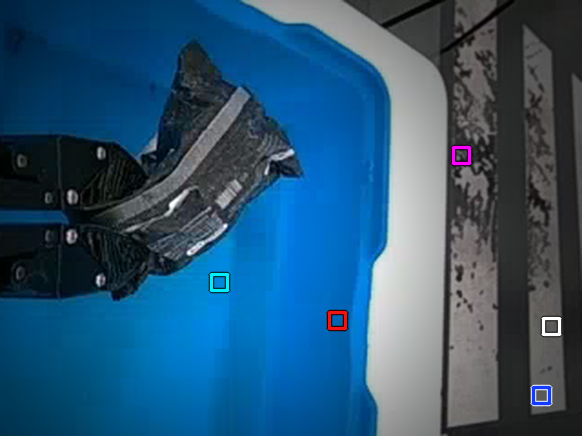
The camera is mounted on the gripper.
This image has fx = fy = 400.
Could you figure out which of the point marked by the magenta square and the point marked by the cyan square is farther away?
The point marked by the magenta square.
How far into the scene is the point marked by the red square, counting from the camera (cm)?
23.2 cm.
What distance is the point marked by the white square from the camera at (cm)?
225.3 cm.
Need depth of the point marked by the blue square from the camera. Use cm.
210.1 cm.
